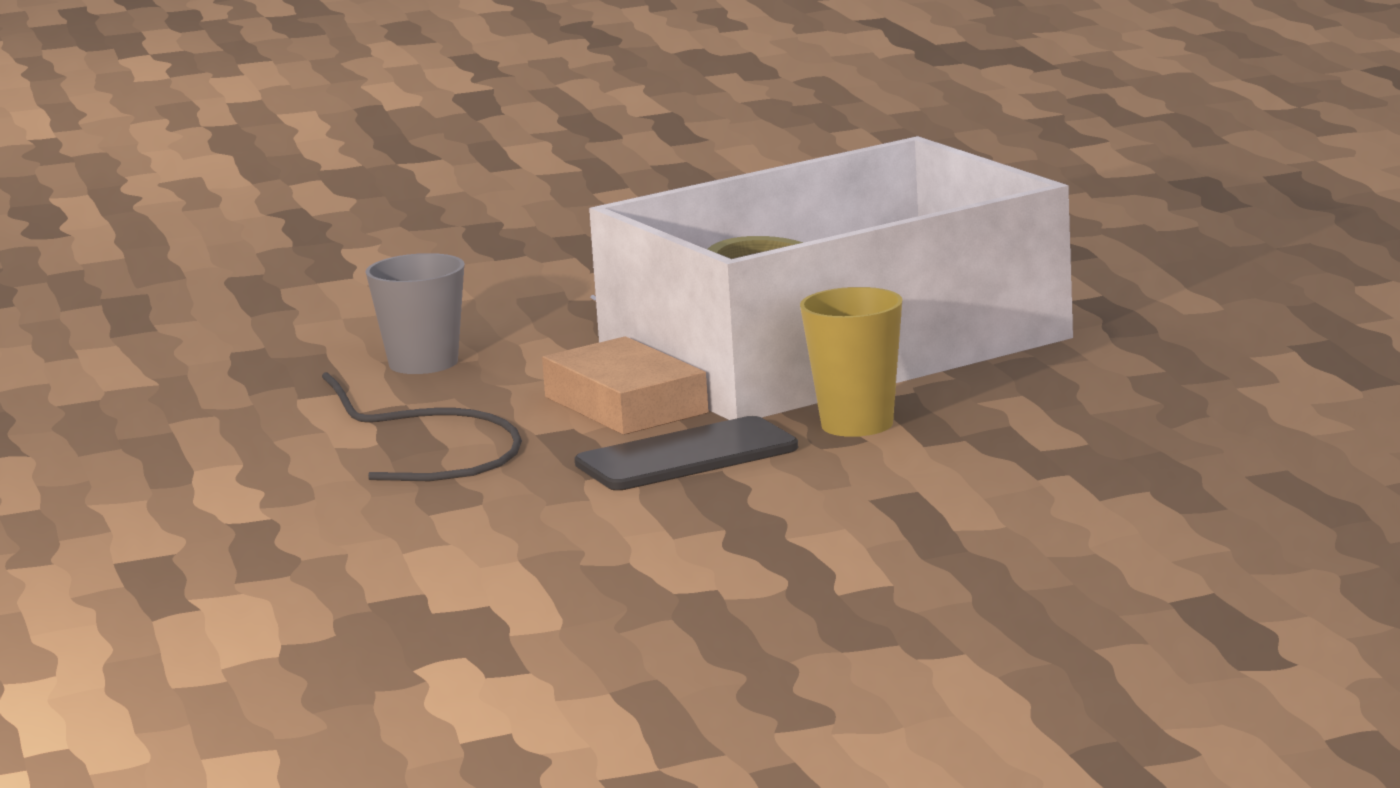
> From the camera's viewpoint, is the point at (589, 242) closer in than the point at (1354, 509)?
no
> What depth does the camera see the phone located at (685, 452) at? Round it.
8 feet
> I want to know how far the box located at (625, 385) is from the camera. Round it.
9 feet
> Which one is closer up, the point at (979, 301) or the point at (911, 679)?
the point at (911, 679)
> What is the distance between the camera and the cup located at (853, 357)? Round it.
9 feet
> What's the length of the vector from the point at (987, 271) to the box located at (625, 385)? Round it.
1 foot
